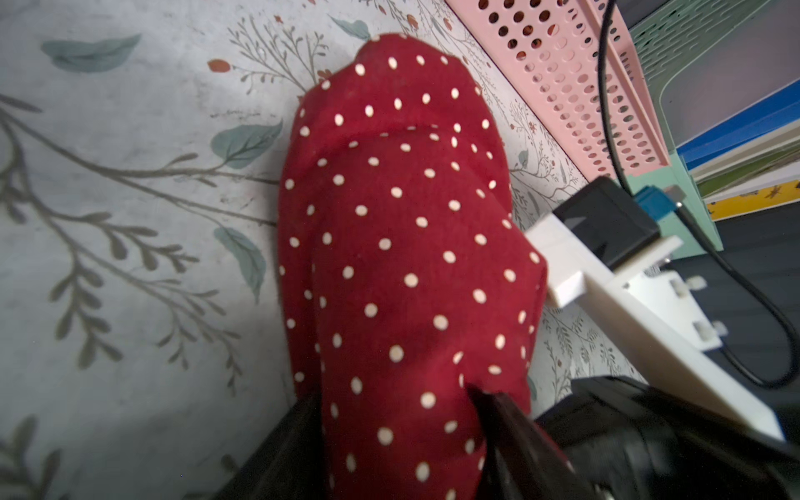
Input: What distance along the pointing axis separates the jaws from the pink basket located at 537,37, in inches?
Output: 9.4
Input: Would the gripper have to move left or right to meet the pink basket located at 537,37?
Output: right
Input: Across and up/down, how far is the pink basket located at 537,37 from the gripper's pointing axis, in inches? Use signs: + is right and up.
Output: (4.9, 5.2)
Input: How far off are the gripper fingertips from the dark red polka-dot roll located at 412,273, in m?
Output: 0.048
